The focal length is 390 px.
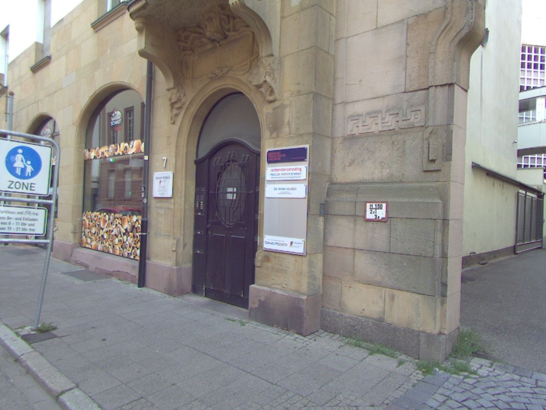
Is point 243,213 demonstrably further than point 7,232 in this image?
Yes

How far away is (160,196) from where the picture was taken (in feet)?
20.5

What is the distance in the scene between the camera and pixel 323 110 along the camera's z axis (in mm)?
4629

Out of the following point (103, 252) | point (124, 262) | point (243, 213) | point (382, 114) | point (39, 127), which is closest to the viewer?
point (382, 114)

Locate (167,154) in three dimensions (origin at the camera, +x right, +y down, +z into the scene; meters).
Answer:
(-1.72, -0.79, 6.14)

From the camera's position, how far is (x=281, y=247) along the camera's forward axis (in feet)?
15.0

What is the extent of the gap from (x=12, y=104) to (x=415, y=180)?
12.8 meters

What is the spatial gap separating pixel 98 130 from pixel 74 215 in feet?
6.79

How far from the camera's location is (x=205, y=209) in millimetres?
5973

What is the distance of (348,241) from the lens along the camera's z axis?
437 centimetres

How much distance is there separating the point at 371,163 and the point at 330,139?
0.61m

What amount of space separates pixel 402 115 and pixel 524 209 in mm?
14077

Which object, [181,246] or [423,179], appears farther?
[181,246]

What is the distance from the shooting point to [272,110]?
4747 mm

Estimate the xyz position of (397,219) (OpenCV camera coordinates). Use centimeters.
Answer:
(124, 14, 405)

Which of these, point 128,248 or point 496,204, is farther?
point 496,204

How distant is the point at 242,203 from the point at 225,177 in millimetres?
1393

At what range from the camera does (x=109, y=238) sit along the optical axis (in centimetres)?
775

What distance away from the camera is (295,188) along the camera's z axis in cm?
446

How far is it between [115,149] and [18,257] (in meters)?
3.77

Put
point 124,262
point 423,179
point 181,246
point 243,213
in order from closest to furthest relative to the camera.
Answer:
point 423,179 → point 243,213 → point 181,246 → point 124,262

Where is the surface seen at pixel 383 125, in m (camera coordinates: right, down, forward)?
(1.16, -0.81, 4.25)

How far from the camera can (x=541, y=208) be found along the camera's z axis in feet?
64.9
